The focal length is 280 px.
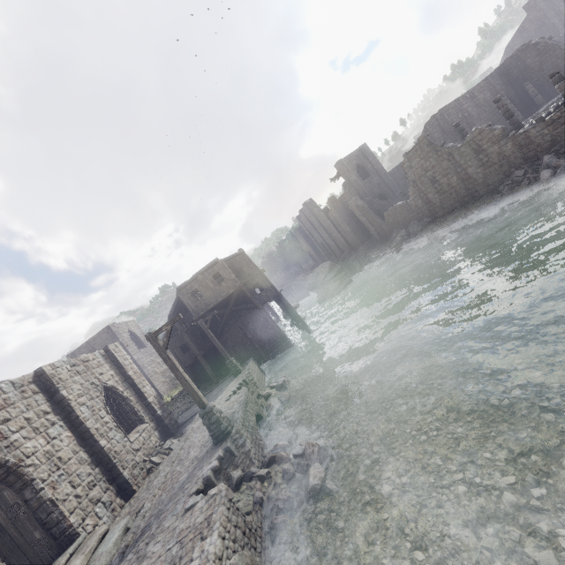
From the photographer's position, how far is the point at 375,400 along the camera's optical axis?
988 centimetres

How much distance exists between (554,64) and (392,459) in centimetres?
4367

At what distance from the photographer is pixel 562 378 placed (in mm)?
6211

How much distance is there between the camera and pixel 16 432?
9680 millimetres

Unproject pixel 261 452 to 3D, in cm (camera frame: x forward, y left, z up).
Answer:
(1048, 77, -630)

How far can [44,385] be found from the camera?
38.8ft

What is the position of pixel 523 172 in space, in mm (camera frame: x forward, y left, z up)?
(18938, -16186, 7368)

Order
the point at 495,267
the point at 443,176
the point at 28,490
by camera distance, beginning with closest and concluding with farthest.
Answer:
the point at 28,490 < the point at 495,267 < the point at 443,176

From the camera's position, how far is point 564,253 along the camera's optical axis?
10.5 metres

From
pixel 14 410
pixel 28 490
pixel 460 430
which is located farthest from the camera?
pixel 14 410

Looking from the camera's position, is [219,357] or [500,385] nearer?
[500,385]

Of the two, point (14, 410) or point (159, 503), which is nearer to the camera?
point (159, 503)

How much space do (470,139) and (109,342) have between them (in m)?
40.2

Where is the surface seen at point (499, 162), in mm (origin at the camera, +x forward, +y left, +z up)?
(20734, -15907, 8780)

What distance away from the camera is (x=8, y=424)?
9.62 metres

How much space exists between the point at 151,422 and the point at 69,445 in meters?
5.58

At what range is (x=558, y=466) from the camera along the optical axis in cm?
479

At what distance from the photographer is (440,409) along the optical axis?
764 centimetres

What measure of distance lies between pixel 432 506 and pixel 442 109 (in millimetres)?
38483

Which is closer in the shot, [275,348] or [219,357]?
[275,348]

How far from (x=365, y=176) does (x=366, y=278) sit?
25.9m

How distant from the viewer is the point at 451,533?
4.85 meters

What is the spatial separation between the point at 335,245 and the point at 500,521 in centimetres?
5152
